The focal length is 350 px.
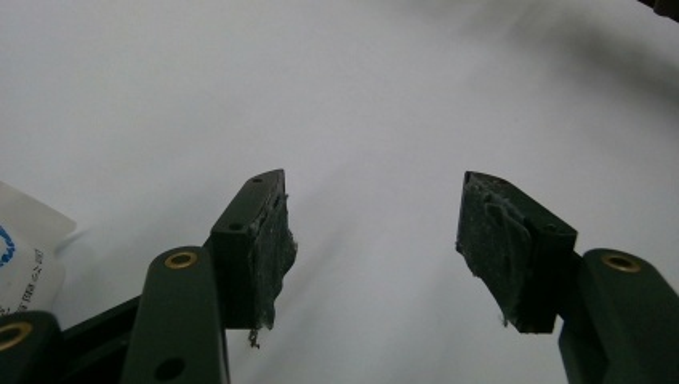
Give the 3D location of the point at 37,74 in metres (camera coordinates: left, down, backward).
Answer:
(0.149, -0.058, -0.170)

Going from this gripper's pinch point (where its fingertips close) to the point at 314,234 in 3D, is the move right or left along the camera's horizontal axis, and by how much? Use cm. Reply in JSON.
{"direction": "left", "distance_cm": 2.1}

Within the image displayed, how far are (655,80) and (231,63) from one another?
1.155ft

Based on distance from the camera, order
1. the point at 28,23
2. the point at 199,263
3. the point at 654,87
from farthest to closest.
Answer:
the point at 654,87 > the point at 28,23 > the point at 199,263

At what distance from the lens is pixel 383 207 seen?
175mm

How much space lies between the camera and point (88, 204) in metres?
0.144

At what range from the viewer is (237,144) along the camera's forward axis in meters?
0.175

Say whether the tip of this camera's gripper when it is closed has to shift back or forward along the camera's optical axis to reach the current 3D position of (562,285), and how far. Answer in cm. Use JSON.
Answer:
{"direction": "back", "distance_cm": 3.9}

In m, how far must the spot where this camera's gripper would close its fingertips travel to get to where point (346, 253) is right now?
0.054

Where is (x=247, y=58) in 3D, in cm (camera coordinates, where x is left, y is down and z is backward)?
(5.5, -8.0, -20.7)

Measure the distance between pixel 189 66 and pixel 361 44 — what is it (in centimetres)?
11.2

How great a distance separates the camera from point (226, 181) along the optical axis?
0.535ft

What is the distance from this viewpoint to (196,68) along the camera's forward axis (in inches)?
7.64

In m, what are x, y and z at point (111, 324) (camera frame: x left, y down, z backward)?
(0.042, 0.024, -0.063)

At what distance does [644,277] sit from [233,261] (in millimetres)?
79

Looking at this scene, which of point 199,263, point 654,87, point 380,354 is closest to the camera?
point 199,263

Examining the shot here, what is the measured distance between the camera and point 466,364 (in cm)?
14.5

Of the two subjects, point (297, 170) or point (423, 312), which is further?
point (297, 170)

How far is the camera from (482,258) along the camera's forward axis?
0.297ft

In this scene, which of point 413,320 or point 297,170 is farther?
point 297,170

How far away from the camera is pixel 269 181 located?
9.5 cm

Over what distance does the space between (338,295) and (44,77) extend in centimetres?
17.8

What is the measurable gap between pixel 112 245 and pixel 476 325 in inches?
6.19

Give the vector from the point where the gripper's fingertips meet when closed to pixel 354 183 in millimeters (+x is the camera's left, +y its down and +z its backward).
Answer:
(2, -7, -67)

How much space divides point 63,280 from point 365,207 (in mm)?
127

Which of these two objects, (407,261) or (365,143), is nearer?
(407,261)

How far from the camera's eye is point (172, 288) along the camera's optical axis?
0.061 m
